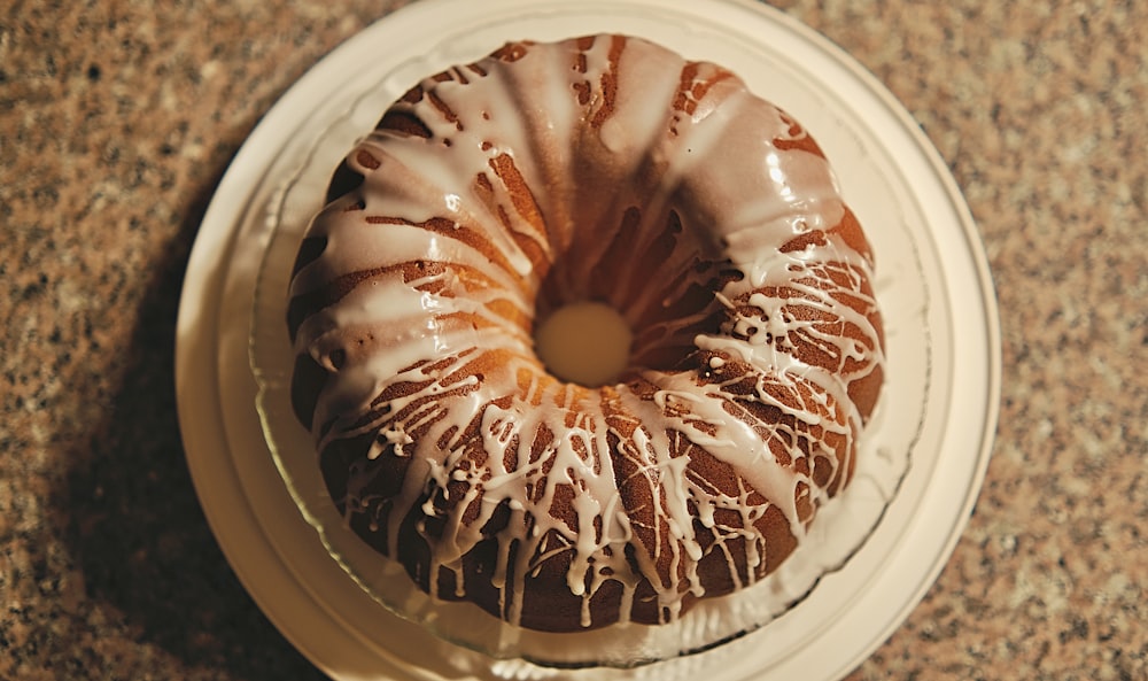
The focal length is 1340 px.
The real-world width of the bundt cake is close to 0.245 metres.
The image puts the bundt cake at a depth of 0.584 metres.
